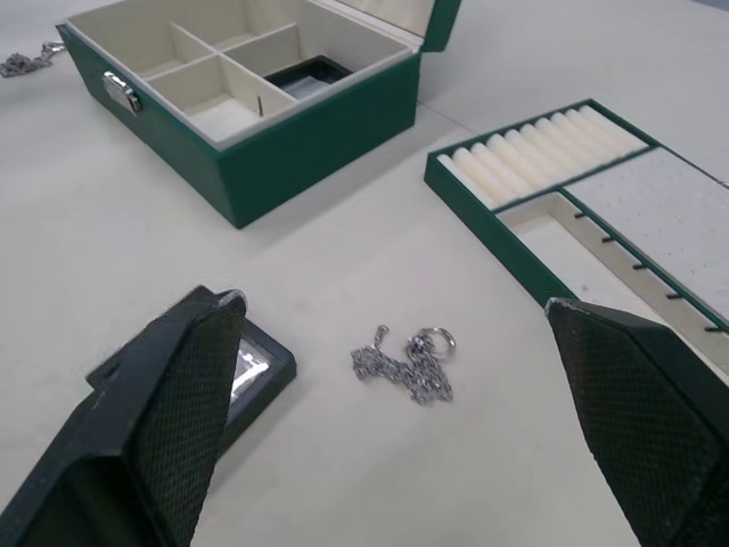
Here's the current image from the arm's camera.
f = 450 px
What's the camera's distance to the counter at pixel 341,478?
19.5cm

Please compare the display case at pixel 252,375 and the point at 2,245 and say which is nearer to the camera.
the display case at pixel 252,375

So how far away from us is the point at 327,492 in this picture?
19.1cm

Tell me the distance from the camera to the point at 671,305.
23.9cm

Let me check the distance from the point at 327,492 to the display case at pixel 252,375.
6.2cm

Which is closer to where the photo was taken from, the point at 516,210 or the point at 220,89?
the point at 516,210

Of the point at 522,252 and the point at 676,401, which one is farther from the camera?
the point at 522,252

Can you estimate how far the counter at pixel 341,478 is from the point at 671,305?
19.6cm

